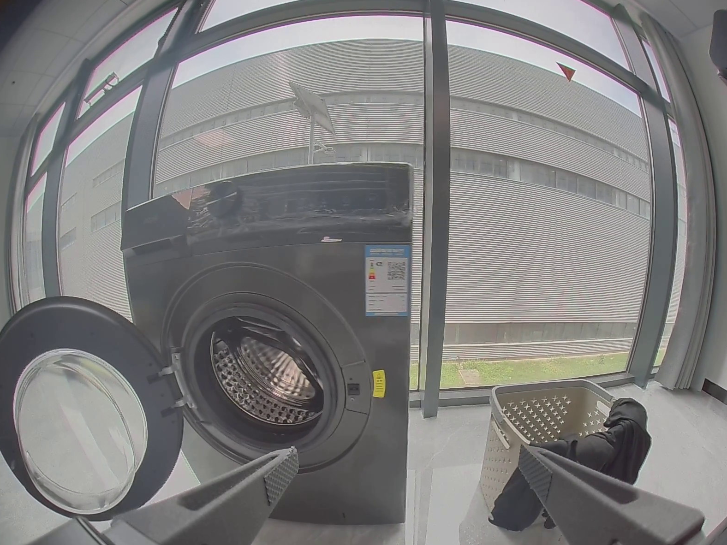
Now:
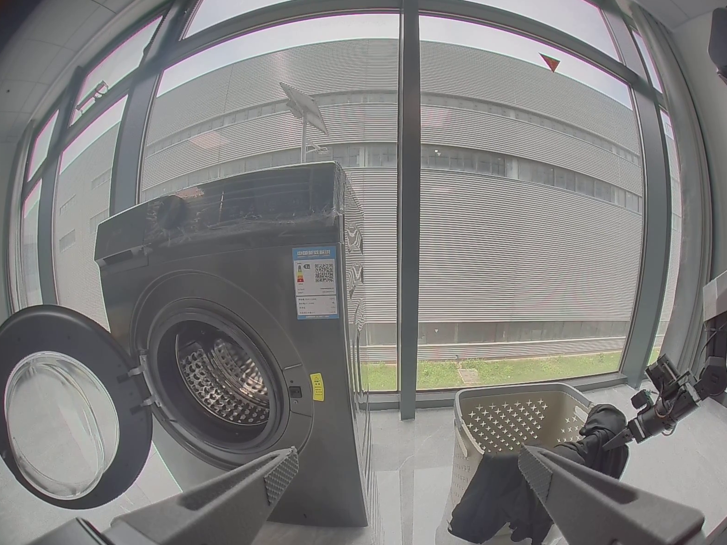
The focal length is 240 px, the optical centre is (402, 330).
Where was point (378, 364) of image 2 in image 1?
hidden
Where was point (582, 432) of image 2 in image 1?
[606, 424]
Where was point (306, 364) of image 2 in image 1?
[370, 360]
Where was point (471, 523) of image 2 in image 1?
[513, 511]
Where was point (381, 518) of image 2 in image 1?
[416, 513]
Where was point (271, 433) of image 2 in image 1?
[321, 432]
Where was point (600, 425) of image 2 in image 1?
[624, 416]
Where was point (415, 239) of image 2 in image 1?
[444, 241]
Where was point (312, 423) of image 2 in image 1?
[367, 420]
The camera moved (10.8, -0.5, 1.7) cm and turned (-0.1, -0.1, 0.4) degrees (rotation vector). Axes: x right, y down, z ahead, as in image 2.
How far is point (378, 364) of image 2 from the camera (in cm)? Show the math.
Match in image 1: hidden, so can't triangulate
Depth by eye ≈ 109.9 cm
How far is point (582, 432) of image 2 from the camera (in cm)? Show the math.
Match in image 1: (606, 424)
Lens distortion: too large to triangulate
Depth by eye ≈ 47.6 cm
